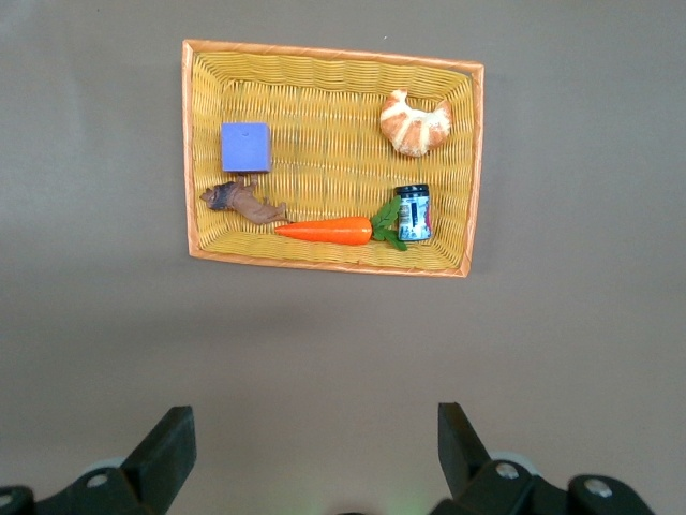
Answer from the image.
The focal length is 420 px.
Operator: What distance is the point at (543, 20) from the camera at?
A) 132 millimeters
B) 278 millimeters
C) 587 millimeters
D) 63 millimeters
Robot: C) 587 millimeters
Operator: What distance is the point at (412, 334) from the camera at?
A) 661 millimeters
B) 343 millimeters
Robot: A) 661 millimeters
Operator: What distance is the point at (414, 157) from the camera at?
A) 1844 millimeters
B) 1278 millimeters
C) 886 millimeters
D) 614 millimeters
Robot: D) 614 millimeters
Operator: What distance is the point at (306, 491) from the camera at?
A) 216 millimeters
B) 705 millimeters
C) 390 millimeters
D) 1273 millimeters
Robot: B) 705 millimeters
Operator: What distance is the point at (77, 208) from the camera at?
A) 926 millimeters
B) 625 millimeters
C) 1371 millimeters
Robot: B) 625 millimeters
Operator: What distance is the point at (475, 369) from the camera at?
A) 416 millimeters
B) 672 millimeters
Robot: B) 672 millimeters
